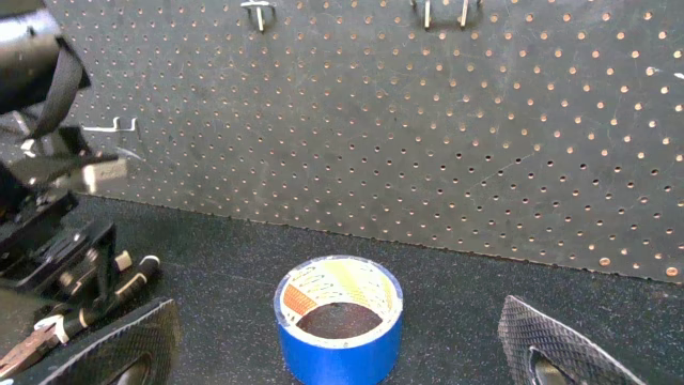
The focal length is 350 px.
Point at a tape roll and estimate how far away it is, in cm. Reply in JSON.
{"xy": [336, 279], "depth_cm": 29.4}
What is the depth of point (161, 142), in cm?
43.0
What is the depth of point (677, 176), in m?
0.285
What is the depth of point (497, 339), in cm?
27.7
